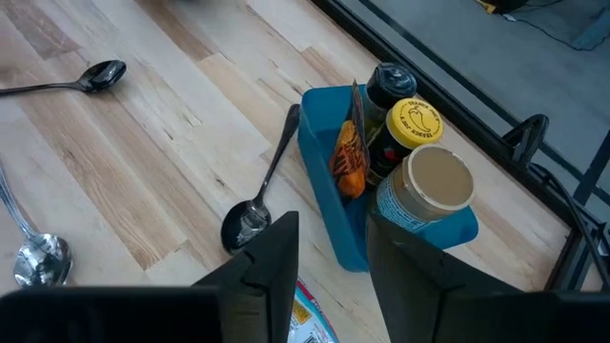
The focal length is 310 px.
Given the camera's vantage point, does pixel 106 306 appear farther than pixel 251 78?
No

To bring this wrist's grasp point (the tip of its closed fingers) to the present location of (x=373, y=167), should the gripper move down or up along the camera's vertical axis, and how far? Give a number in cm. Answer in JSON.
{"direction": "up", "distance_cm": 2.5}

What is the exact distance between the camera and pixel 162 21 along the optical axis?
1.323 feet

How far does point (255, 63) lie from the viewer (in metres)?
0.41

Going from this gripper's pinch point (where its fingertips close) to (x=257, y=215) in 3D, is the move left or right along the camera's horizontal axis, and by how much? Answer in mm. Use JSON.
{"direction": "left", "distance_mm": 55}

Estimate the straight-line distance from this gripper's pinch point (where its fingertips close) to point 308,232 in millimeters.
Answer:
213

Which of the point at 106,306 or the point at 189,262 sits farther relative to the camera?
the point at 189,262

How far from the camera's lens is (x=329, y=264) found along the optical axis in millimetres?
307

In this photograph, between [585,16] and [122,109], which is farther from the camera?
[585,16]

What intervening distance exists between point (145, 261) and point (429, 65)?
1993 millimetres

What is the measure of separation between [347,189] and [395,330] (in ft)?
0.68

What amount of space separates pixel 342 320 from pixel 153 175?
0.23 metres

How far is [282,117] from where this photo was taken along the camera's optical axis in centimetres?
37.6

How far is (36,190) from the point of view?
0.916ft

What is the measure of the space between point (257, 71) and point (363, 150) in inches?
8.53

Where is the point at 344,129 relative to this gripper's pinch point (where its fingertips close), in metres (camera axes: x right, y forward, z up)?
(0.028, 0.197, 0.062)

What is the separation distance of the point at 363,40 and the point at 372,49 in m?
0.02

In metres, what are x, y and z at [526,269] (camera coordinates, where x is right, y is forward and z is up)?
(0.256, 0.355, -0.110)

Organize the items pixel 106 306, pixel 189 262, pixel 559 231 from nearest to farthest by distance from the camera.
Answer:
pixel 106 306 → pixel 189 262 → pixel 559 231

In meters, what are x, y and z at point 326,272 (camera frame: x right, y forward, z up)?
(0.021, 0.303, -0.097)

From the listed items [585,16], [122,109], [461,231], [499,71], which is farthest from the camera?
[585,16]

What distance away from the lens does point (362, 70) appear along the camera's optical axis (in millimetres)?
444

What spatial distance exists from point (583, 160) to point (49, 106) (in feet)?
7.67

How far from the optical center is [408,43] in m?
1.95

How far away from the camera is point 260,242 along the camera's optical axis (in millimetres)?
79

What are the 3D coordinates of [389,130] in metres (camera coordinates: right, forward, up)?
(0.074, 0.271, 0.038)

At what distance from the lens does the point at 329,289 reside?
297 millimetres
